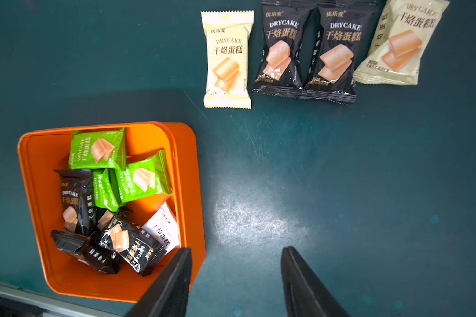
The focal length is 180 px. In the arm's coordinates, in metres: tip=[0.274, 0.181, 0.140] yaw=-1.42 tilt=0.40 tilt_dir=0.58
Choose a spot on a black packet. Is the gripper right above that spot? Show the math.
Black packet: at (345, 16)
Going straight down, the gripper lands at: (247, 191)
Gap right in the image ≈ 0.093 m
Gap up in the image ≈ 0.170 m
Image right, in the arm's axes = (cos(yaw), sin(yaw)) = (cos(-1.42), sin(-1.42)) = (0.150, -0.989)
Image up, in the arm's axes = (-sin(yaw), cos(yaw)) = (0.989, 0.150)
Move = gap right * image right + gap up * image up = 0.093 * (0.150, -0.989) + 0.170 * (0.989, 0.150) = (0.182, -0.066) m
New position = tip + move = (0.274, 0.181) + (0.182, -0.066) = (0.456, 0.115) m
Distance to move = sqrt(0.182^2 + (-0.066)^2) = 0.194 m
Lined up (within 0.02 m)? 0.194 >= 0.02, so no
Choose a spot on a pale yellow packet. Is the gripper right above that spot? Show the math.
Pale yellow packet: at (409, 19)
Going straight down, the gripper lands at: (247, 191)
Gap right in the image ≈ 0.147 m
Gap up in the image ≈ 0.163 m
Image right, in the arm's axes = (cos(yaw), sin(yaw)) = (cos(-1.42), sin(-1.42)) = (0.150, -0.989)
Image up, in the arm's axes = (-sin(yaw), cos(yaw)) = (0.989, 0.150)
Move = gap right * image right + gap up * image up = 0.147 * (0.150, -0.989) + 0.163 * (0.989, 0.150) = (0.183, -0.121) m
New position = tip + move = (0.274, 0.181) + (0.183, -0.121) = (0.457, 0.060) m
Distance to move = sqrt(0.183^2 + (-0.121)^2) = 0.219 m
Lined up (within 0.02 m)? 0.219 >= 0.02, so no
